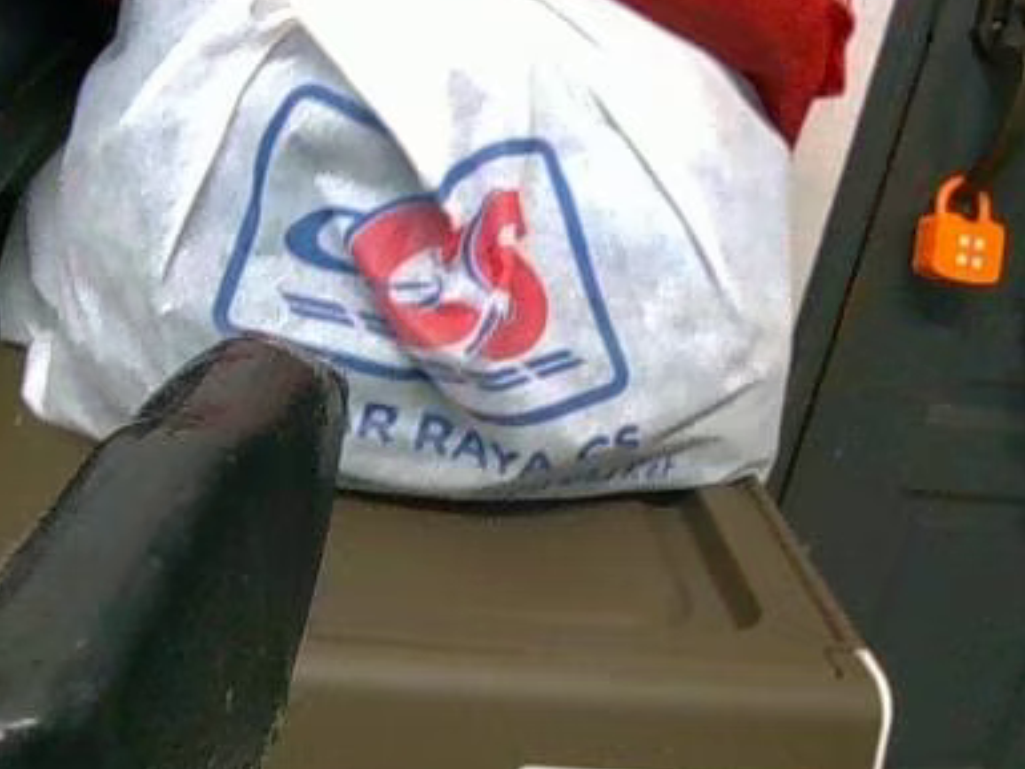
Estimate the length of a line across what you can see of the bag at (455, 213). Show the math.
True span ≈ 30.0 cm
Edge pixels: (69, 140), (786, 276)
Span in the image = √((786 - 69)² + (276 - 140)²) = 730 px
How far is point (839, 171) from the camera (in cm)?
82.5
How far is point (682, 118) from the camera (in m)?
0.471
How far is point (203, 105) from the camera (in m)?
0.396
